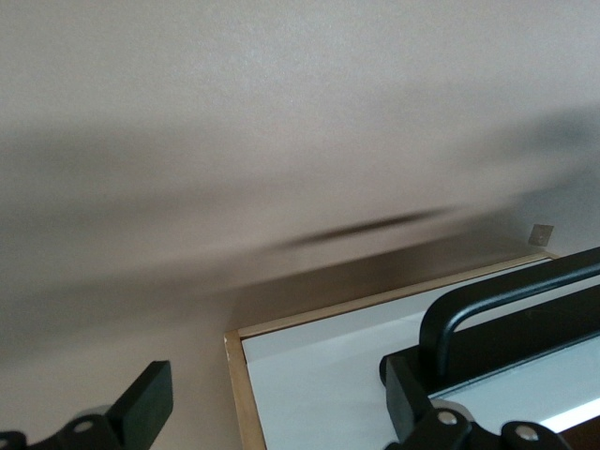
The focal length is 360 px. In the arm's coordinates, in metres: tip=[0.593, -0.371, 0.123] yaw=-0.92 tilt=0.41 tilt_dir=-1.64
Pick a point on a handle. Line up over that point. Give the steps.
Handle: at (473, 299)
Going straight down, the gripper lands at: (237, 255)
Gap right in the picture ≈ 0.105 m
Gap up in the picture ≈ 0.014 m (measured parallel to the ground, though from here the point appears below the landing spot)
Picture right, in the arm's axes = (cos(yaw), sin(yaw)) = (cos(-0.92), sin(-0.92)) = (0.606, -0.796)
Picture up, in the arm's axes = (-sin(yaw), cos(yaw)) = (0.796, 0.606)
Move = gap right · picture right + gap up · picture up = 0.105 · (0.606, -0.796) + 0.014 · (0.796, 0.606) = (0.075, -0.075) m
Target = tip + move = (0.593, -0.371) + (0.075, -0.075) = (0.668, -0.446) m
Length of the move = √(0.075² + (-0.075)²) = 0.106 m
Lined up to begin with (within 0.02 m)? 0.106 ≥ 0.02, so no
